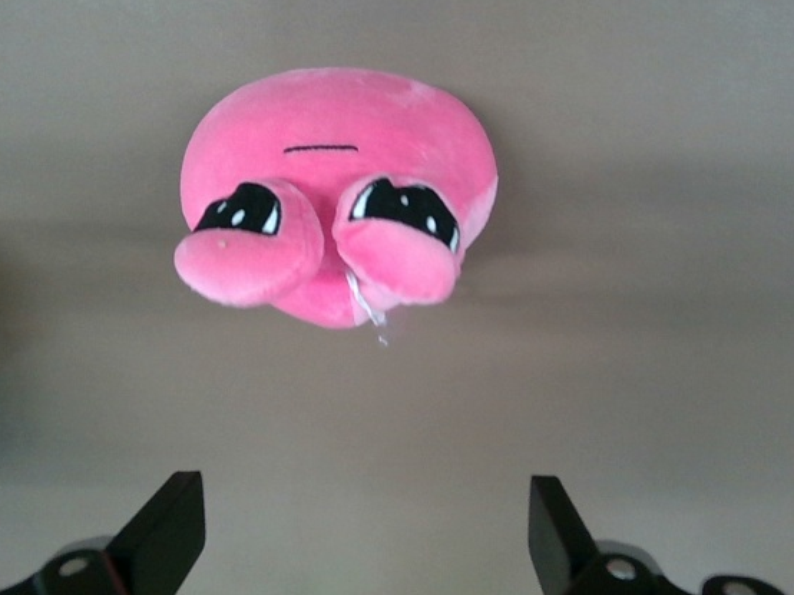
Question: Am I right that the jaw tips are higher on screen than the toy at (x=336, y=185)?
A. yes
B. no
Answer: B

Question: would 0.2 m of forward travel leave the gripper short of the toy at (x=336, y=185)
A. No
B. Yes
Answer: A

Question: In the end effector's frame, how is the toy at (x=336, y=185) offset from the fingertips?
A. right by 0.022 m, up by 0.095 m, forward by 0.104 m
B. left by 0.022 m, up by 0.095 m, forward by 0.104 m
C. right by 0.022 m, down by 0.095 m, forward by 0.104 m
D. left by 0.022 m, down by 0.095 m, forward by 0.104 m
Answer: B

